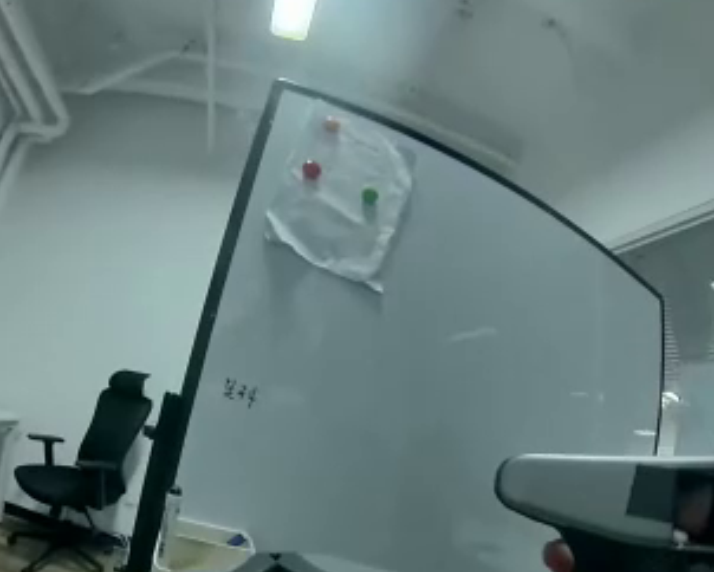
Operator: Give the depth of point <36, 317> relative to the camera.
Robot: 177.5 cm.
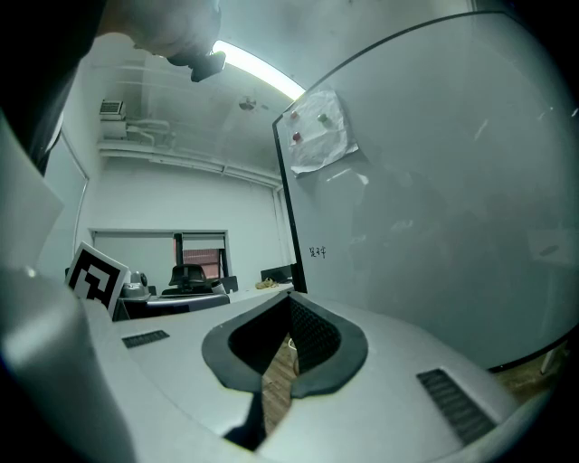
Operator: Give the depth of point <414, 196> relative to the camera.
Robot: 19.2 cm.
